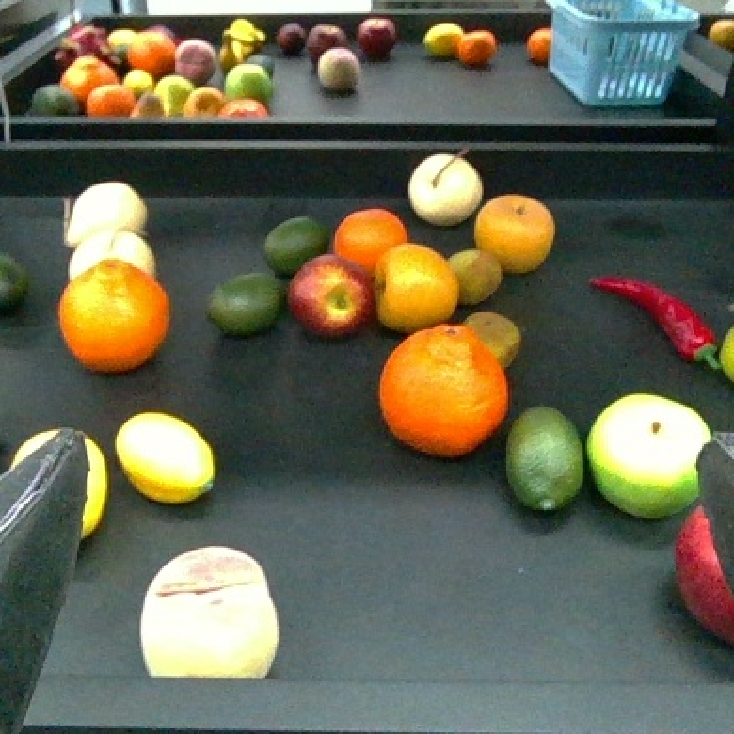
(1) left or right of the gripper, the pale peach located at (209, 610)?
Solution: Left
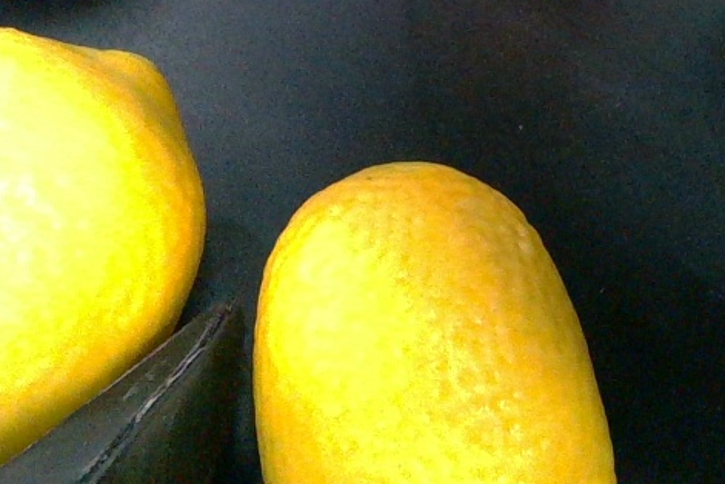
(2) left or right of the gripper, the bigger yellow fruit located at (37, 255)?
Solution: Left
